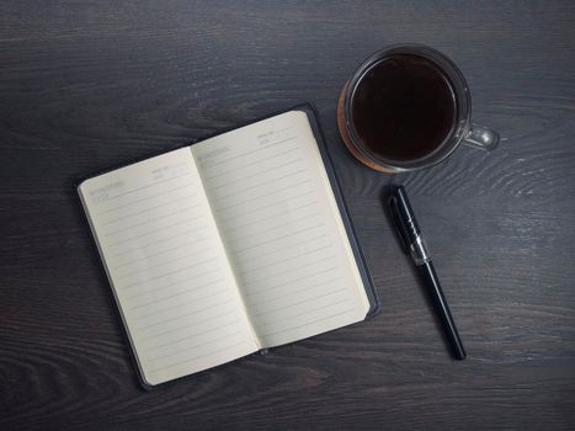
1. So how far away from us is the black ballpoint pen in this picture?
67.6 cm
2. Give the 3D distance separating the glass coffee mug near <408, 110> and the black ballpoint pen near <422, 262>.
11.8 cm
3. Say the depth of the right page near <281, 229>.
67.4 cm
